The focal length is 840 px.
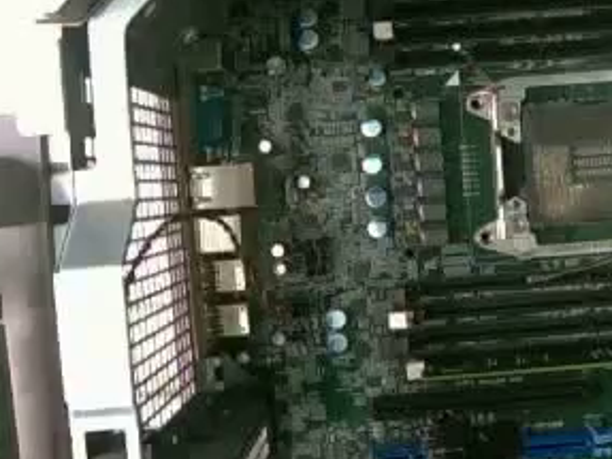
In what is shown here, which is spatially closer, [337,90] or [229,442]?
[229,442]

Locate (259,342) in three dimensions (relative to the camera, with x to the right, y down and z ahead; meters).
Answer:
(-0.019, 0.047, 0.361)

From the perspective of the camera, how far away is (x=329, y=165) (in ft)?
1.163

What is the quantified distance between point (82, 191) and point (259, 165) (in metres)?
0.137

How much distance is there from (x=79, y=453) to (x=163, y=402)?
0.076 metres

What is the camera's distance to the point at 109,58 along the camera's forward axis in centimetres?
22.5

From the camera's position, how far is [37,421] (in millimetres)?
392

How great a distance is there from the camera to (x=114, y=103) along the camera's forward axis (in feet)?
0.740

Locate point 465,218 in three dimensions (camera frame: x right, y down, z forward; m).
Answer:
(0.068, -0.005, 0.348)

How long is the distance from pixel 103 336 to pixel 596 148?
219mm

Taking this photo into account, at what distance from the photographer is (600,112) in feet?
1.107

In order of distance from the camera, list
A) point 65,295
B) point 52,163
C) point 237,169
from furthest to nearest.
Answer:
point 52,163 > point 237,169 > point 65,295

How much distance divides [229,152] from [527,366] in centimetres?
15.3

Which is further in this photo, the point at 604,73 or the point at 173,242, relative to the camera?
the point at 604,73

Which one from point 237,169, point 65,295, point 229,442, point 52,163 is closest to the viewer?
point 65,295

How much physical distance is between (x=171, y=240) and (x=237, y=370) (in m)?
0.071

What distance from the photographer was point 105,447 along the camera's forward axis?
216 millimetres

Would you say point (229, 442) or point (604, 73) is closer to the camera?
point (229, 442)

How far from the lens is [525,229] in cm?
34.0

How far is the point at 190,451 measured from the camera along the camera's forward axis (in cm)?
28.4

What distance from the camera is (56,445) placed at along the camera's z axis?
39.2 cm

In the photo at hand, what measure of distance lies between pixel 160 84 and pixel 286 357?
0.128 m

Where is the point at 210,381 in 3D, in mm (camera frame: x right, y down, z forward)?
(-36, 59, 338)
